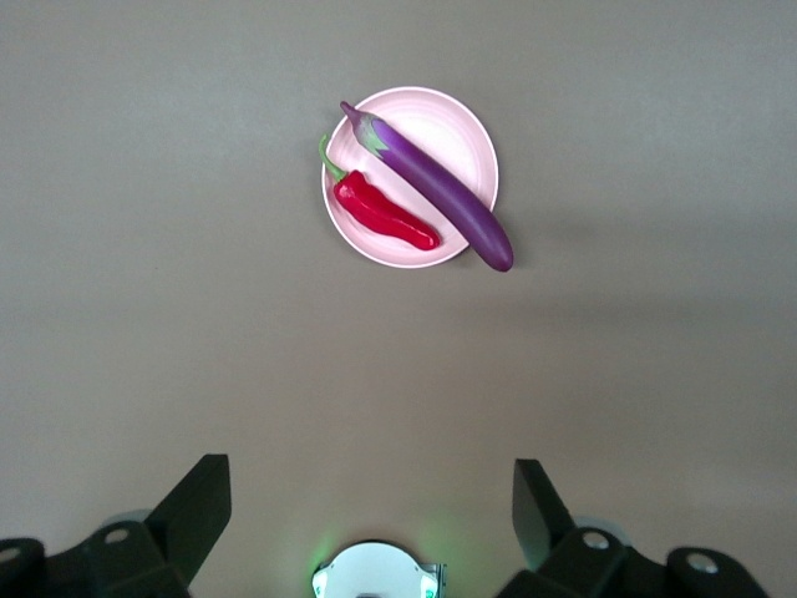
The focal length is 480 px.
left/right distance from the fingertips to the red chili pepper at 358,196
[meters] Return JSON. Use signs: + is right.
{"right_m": -0.039}
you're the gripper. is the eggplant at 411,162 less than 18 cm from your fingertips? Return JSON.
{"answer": false}
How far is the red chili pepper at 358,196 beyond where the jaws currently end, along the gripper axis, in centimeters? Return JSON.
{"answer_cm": 38.4}
